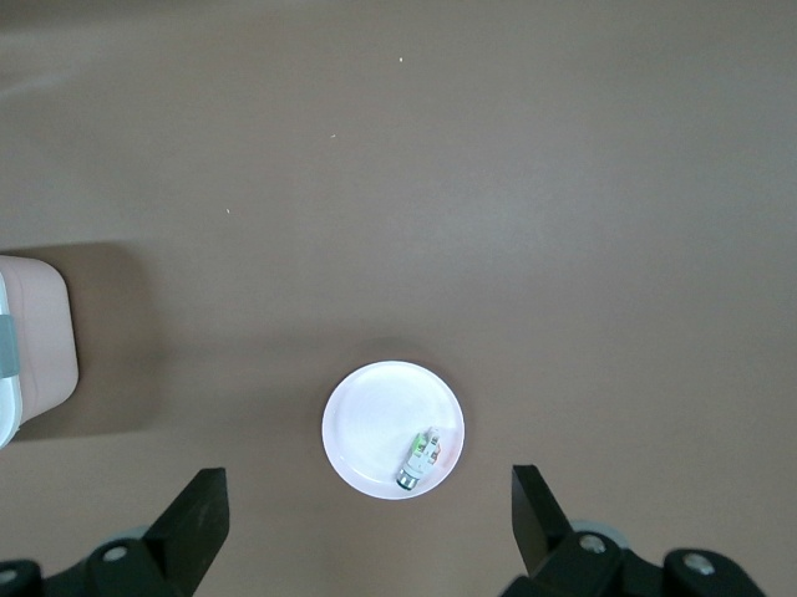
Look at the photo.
13 centimetres of clearance, enough for the white plate near 389,401? (yes/no) Answer: No.
